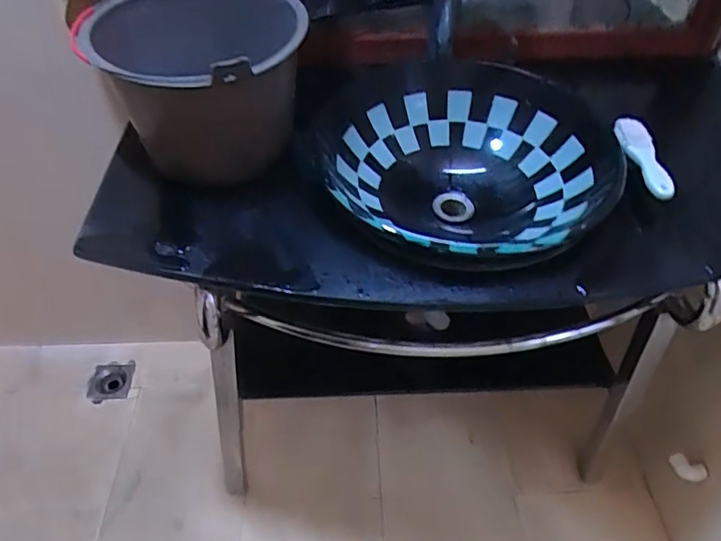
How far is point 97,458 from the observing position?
4.603 feet

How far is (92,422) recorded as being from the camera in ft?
4.71

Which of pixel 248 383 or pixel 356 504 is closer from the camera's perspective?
pixel 248 383

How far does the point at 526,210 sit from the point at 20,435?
4.503 ft

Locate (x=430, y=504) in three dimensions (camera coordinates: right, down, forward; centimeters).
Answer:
(14.9, 50.2, 121.2)

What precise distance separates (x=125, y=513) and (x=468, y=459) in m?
0.76

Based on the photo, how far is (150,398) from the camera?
1499mm

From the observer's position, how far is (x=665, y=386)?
111.3 centimetres

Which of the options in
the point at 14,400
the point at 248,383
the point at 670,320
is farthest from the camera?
the point at 14,400

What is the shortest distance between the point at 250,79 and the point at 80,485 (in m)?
1.13

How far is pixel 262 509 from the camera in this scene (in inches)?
47.69

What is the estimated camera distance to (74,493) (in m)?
1.29

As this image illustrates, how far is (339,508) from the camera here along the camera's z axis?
1215mm

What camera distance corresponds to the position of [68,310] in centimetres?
154.7

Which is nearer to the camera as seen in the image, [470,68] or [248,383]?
[470,68]

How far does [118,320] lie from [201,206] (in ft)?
2.97

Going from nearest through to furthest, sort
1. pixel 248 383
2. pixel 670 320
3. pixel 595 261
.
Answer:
1. pixel 595 261
2. pixel 670 320
3. pixel 248 383

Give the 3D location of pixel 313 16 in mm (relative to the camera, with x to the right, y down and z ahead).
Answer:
(-81, -439, 975)

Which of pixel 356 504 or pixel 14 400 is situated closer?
pixel 356 504

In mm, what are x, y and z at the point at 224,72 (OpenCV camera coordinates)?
(-149, -219, 622)

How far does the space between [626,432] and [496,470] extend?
285 mm

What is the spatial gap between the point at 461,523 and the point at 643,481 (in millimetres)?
396

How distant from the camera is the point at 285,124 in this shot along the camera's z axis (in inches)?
29.73
